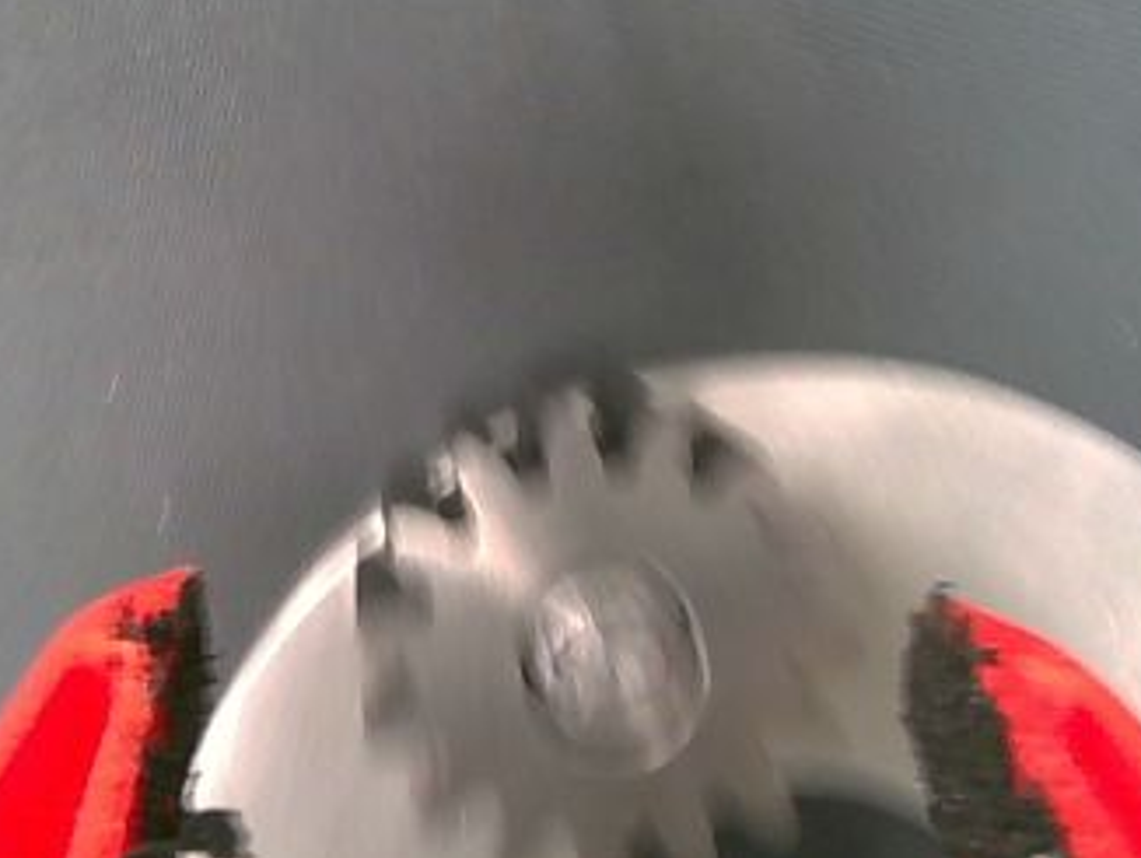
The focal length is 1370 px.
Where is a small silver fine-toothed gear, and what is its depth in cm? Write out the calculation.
Position in the image: (600, 639)
Opposite edges: (419, 784), (790, 514)
Span in the image = √((790 - 419)² + (784 - 514)²) = 459 px
True span ≈ 4.7 cm
Distance from the camera = focal length × true span / span in the image = 1370 × 4.7 / 459 = 14.0 cm
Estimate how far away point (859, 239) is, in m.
0.154
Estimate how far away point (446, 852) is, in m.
0.144
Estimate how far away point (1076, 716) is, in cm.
8.1
